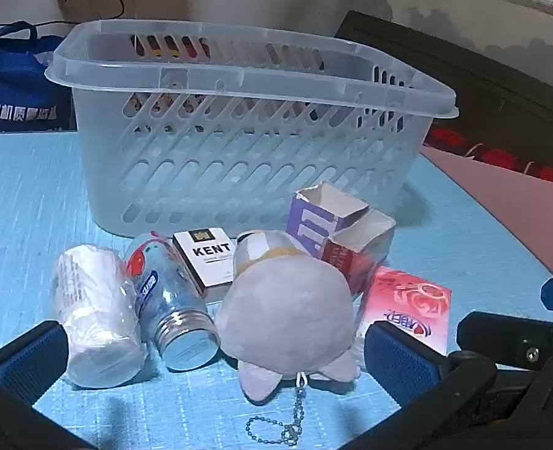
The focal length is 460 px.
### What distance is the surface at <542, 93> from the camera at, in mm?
Approximately 925 millimetres.

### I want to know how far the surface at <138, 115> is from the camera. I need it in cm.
I'd estimate 25.8 centimetres.

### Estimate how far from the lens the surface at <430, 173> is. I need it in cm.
Its depth is about 51.8 centimetres.

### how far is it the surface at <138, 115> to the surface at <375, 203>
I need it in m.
My estimate is 0.189 metres.

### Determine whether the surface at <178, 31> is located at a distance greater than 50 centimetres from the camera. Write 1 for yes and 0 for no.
0

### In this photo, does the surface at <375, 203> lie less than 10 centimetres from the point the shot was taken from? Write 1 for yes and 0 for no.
0

